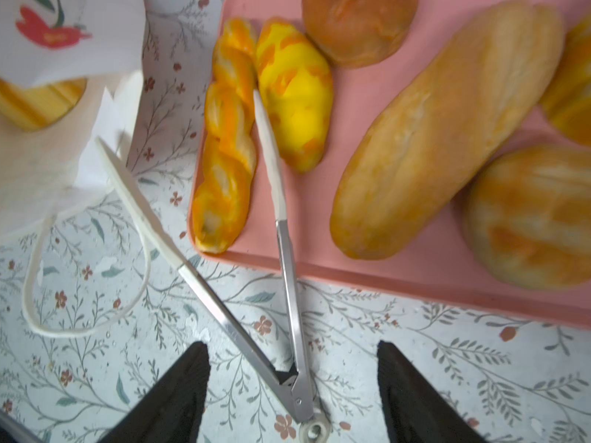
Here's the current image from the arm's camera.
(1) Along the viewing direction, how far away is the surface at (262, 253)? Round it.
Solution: It's about 9 inches away.
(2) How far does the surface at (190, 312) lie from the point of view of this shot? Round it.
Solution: The surface at (190, 312) sits about 9 inches away.
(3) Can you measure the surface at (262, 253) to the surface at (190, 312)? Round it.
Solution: ~4 inches
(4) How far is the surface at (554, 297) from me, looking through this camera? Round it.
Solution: 6 inches from the camera.
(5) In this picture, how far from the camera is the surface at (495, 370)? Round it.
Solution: It's 7 inches away.
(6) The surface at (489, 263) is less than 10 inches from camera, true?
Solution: yes
